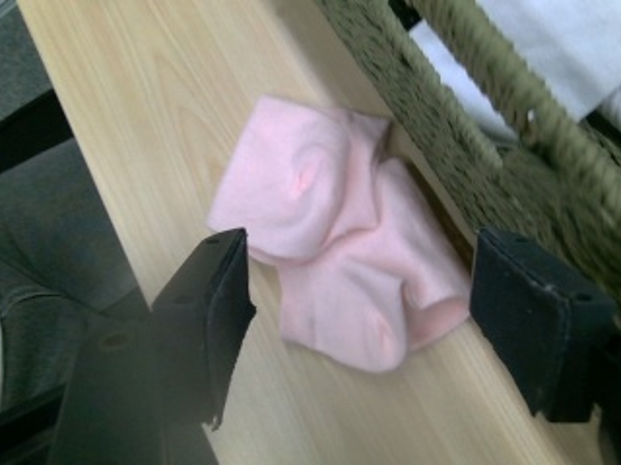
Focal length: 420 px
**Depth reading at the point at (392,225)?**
21.5 cm.

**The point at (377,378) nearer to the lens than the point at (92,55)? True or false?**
True.

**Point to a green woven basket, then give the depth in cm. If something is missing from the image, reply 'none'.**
(544,154), 10.0 cm

